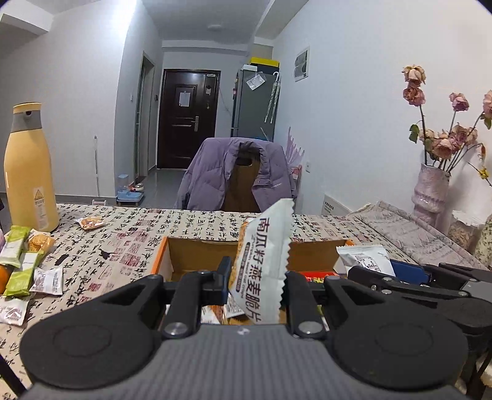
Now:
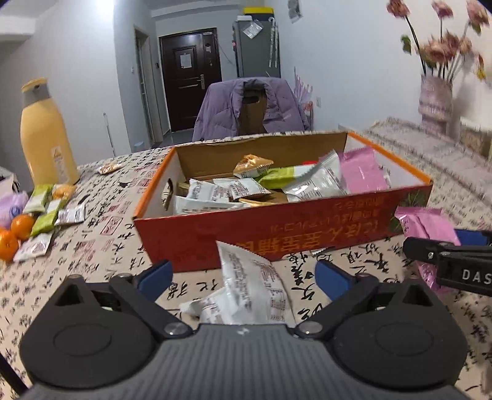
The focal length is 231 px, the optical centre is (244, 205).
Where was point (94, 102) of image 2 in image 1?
[88, 122]
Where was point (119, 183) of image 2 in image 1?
[100, 251]
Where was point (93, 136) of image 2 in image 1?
[80, 157]
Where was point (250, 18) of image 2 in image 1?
[255, 68]
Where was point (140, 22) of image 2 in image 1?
[149, 50]
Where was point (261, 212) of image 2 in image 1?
hidden
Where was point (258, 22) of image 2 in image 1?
[263, 74]
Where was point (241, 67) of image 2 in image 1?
[237, 117]
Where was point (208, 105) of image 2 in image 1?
[200, 160]
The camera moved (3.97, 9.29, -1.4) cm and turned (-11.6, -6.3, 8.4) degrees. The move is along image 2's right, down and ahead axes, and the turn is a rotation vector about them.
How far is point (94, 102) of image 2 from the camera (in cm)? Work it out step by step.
Same point in image 1: (88, 122)
Lens distortion: too large to triangulate
Estimated depth ≈ 211.6 cm
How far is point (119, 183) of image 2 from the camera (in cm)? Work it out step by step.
Same point in image 1: (100, 251)
Lens distortion: too large to triangulate
Estimated depth ≈ 43.7 cm
